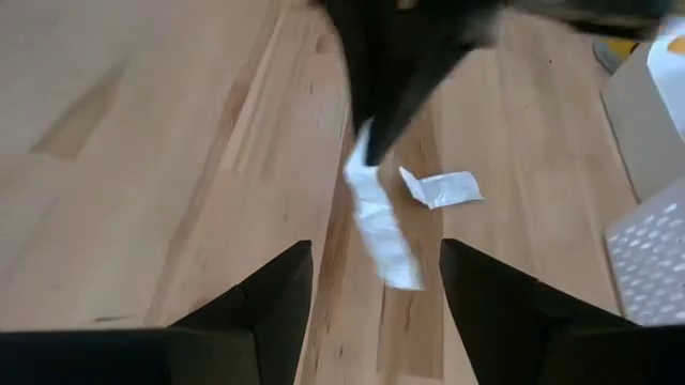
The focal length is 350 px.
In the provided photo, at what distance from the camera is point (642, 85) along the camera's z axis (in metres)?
0.334

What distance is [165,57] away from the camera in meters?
0.302

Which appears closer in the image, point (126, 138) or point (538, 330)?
point (538, 330)

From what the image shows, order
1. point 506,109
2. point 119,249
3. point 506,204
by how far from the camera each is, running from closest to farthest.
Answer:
point 119,249
point 506,204
point 506,109

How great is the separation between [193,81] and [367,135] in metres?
0.204

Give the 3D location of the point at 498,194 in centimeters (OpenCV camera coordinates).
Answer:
(12.6, 0.1, 29.4)

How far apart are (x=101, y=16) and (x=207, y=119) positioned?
154mm

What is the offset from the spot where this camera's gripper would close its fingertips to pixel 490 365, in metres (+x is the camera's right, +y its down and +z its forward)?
(0.021, 0.020, -0.032)

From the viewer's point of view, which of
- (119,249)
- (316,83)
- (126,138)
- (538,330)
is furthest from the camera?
(316,83)

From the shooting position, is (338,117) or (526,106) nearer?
(338,117)

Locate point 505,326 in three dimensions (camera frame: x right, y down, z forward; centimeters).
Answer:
(3.2, 2.7, 7.1)

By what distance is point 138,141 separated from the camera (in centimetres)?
25.6

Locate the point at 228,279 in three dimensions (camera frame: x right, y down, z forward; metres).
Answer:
(-0.077, 0.055, 0.219)

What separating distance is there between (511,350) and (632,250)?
25.8cm

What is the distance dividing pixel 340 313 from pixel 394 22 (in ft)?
0.555

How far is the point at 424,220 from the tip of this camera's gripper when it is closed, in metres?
0.166

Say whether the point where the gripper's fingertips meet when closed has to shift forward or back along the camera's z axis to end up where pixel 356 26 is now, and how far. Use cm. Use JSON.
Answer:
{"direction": "forward", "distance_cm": 3.4}

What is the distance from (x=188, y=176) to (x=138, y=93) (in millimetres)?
91

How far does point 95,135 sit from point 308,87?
0.170 metres

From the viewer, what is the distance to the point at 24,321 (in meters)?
0.188

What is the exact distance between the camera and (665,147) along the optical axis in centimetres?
29.9

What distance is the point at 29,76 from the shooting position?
0.266 metres

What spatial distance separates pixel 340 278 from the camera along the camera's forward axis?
233 millimetres

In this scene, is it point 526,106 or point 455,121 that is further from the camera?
point 526,106

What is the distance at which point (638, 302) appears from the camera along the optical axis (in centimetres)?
24.5

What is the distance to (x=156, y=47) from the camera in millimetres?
306

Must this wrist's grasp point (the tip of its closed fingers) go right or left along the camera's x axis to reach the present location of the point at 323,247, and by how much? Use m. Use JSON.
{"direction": "left", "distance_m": 0.029}
